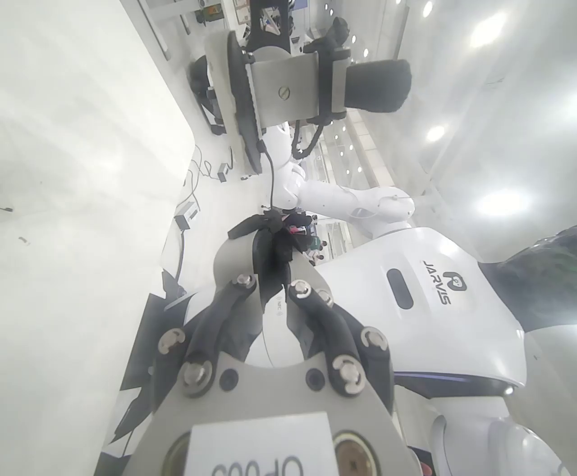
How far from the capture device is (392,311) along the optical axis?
13.26 inches

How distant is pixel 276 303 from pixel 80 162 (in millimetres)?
411

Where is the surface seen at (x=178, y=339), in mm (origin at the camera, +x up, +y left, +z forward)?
(-38, 37, 75)

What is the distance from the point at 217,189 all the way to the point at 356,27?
586.7 centimetres

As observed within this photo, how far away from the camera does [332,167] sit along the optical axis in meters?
5.871

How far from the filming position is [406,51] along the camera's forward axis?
4.491m

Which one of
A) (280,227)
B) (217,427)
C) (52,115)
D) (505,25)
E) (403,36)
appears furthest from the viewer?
(403,36)

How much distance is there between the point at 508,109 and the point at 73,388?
536.6 centimetres

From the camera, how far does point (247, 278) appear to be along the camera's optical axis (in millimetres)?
87

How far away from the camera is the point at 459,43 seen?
3556 millimetres

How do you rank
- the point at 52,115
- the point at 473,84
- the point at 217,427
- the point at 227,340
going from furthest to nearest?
the point at 473,84
the point at 52,115
the point at 227,340
the point at 217,427

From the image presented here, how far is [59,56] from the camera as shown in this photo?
0.299 meters

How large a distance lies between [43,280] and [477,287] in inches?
24.27

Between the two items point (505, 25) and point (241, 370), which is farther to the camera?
point (505, 25)

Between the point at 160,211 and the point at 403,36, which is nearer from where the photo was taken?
the point at 160,211

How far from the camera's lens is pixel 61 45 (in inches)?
11.95

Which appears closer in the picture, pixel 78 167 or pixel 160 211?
pixel 78 167

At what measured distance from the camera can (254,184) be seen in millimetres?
4105

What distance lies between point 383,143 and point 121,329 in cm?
685.7

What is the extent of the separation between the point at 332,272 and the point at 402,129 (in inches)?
244.56

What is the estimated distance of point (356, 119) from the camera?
229.73 inches

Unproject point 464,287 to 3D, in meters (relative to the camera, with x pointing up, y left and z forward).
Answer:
(-0.080, -0.293, 0.315)

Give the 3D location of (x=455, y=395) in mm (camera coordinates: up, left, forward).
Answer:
(-251, -280, 317)
